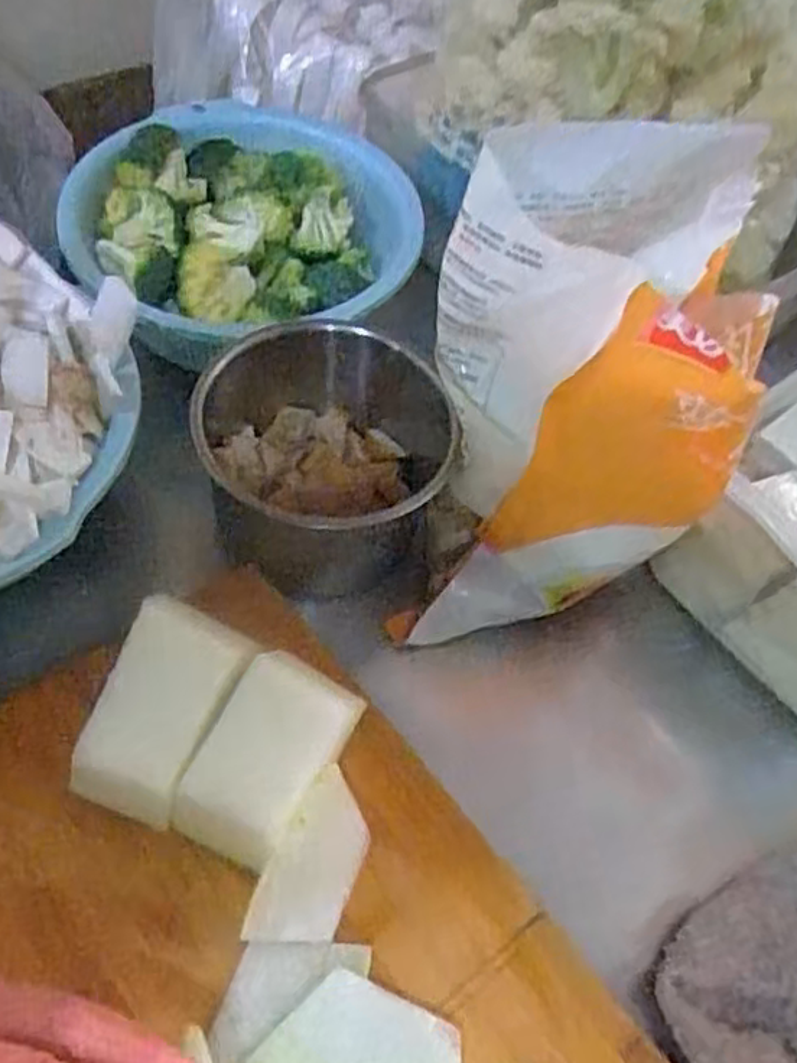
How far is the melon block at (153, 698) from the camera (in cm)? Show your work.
Endpoints: (205, 613), (107, 809)
True size: about 9.7 cm
Size in the image = sqrt((205 - 107)^2 + (809 - 613)^2) = 219 px
Focal length: about 880 px
Distance = focal length * true size / size in the image = 880 * 9.7 / 219 = 39.0 cm
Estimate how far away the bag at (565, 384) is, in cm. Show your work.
Endpoints: (614, 121), (555, 614)
True size: about 23.7 cm
Size in the image = sqrt((614 - 555)^2 + (614 - 121)^2) = 497 px
Distance = focal length * true size / size in the image = 880 * 23.7 / 497 = 42.0 cm
